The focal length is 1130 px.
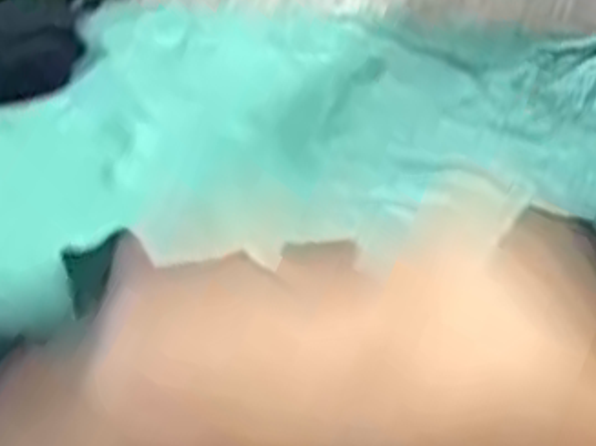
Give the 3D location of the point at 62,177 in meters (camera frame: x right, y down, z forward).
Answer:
(-0.284, -0.055, 1.394)

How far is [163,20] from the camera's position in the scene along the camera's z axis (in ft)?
4.897

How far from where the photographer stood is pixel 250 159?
1384 mm

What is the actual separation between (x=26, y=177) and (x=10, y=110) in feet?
0.319

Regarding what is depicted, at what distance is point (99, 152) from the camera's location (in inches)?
55.34

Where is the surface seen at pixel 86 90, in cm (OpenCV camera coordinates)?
(-26.5, -16.6, 145.0)

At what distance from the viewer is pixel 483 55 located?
1.460 metres

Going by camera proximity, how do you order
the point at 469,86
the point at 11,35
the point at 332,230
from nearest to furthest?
the point at 332,230
the point at 469,86
the point at 11,35

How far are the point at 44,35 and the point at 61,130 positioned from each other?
0.529 ft

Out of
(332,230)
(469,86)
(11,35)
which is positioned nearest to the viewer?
(332,230)

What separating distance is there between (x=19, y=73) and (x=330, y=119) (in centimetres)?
39.8

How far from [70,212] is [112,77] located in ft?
0.785

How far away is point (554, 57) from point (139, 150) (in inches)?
20.39

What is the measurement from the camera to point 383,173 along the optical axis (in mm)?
1310

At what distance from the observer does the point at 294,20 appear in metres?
1.550

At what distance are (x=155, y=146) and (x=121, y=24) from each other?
226 millimetres

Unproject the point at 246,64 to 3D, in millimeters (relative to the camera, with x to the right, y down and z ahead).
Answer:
(-63, -196, 1424)

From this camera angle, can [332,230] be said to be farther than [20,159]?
No

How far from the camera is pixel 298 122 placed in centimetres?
141.8

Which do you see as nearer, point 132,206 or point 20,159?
point 132,206

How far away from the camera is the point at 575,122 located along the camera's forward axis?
131.3cm

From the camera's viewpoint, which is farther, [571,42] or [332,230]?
[571,42]

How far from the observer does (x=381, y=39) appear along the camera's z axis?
152.7cm
